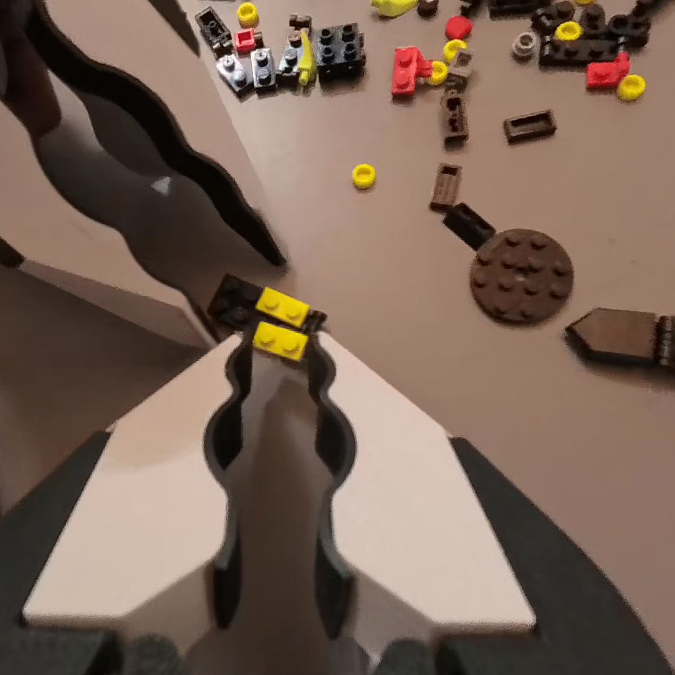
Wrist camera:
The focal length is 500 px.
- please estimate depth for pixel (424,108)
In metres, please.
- approximately 0.196 m
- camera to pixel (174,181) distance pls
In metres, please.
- approximately 0.190 m
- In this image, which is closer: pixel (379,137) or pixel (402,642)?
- pixel (402,642)
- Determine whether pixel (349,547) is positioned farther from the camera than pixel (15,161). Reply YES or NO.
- NO
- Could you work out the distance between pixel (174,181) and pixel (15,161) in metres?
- approximately 0.078 m
